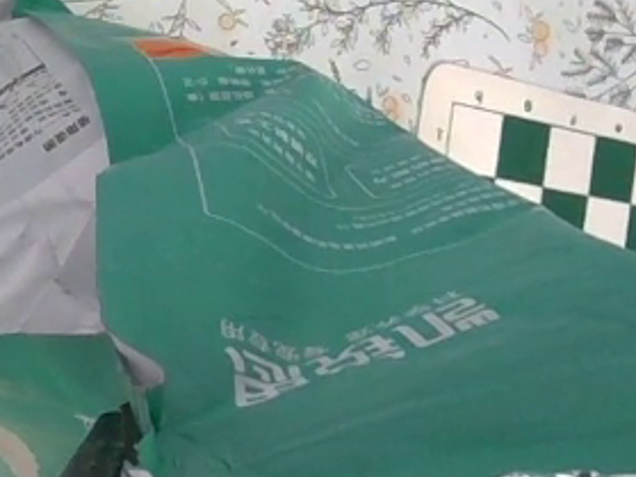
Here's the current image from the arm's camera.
Q1. distance camera the point at [561, 400]
Give it in centimeters.
A1. 11.5 cm from the camera.

Q2. What distance separates the point at [349, 17] from the camera (centimeters)?
A2. That's 54.1 cm.

Q3. Who's farther from the camera here, the point at [183, 421] or the point at [573, 23]?
A3. The point at [573, 23] is the more distant one.

Q4. Distance between the point at [308, 471] and the point at [561, 400] please
Give it in centimeters.
A4. About 3.0 cm.

Q5. Estimate depth: the point at [178, 327]. Give it in centimeters.
A5. The camera is 12.9 cm from the point at [178, 327].

Q6. Please tell me the depth of the point at [162, 471] as seen from the camera. Give it in centimeters.
A6. Its depth is about 11.0 cm.

Q7. depth of the point at [308, 471]
Give it in centimeters.
A7. Maybe 10.5 cm.

Q8. Calculate the distance from the point at [183, 421] to the point at [573, 23]. Give it in centimeters.
A8. Roughly 55.7 cm in a straight line.

